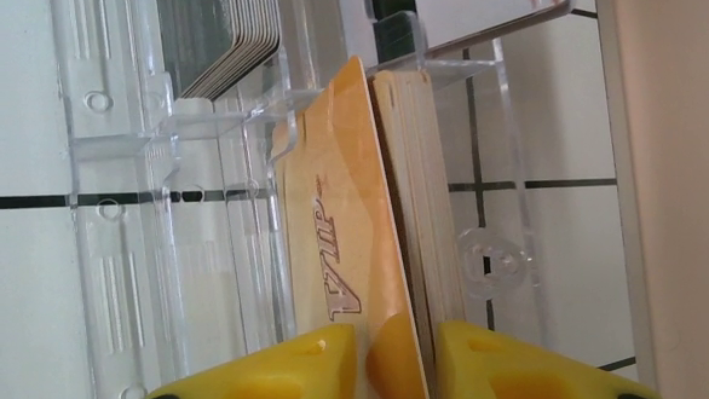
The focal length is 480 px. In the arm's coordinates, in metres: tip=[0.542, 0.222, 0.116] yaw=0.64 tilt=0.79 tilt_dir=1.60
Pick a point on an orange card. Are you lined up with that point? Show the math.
Orange card: at (345, 230)
Spot straight below the gripper: (397, 349)
Offset right in the image ≈ -0.007 m
Offset up in the image ≈ 0.024 m
Image right, in the arm's axes = (cos(yaw), sin(yaw)) = (cos(0.64), sin(0.64)) = (0.802, 0.597)
Image up, in the arm's axes = (-sin(yaw), cos(yaw)) = (-0.597, 0.802)
Move = offset right × image right + offset up × image up = -0.007 × (0.802, 0.597) + 0.024 × (-0.597, 0.802) = (-0.020, 0.015) m
Goal = tip + move = (0.542, 0.222) + (-0.020, 0.015) = (0.522, 0.237) m
Length of the move = √((-0.020)² + 0.015²) = 0.025 m
Lined up (within 0.02 m)? 0.025 ≥ 0.02, so no
